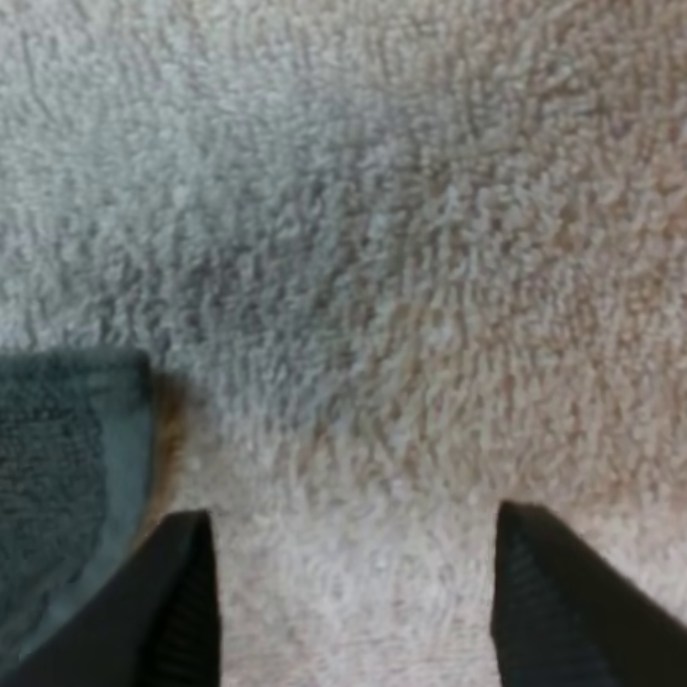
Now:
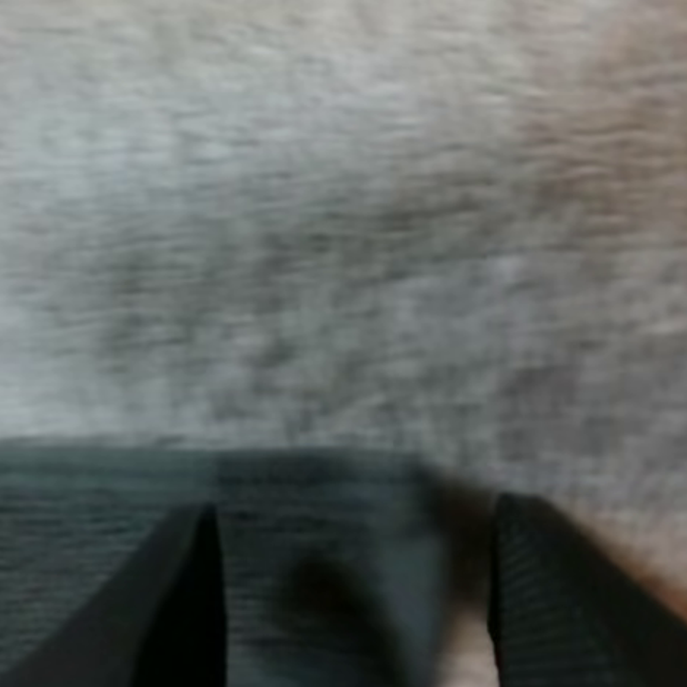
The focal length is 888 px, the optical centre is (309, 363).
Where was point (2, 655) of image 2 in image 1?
out of view
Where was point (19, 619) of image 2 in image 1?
out of view
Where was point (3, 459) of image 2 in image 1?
out of view
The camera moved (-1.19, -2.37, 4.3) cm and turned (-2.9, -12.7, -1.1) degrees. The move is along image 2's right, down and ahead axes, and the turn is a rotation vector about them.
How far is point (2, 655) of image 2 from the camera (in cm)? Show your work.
In image 1: out of view, so can't triangulate
Depth ≈ 13.5 cm
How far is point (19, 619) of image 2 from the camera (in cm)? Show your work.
In image 1: out of view, so can't triangulate
Depth ≈ 13.4 cm
